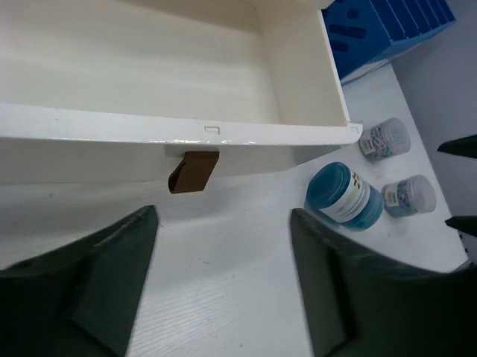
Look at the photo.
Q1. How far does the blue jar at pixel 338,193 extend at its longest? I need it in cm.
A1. 9.2 centimeters

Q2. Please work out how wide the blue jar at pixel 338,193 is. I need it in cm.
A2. 6.0 centimeters

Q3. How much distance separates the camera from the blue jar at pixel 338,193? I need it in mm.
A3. 338 millimeters

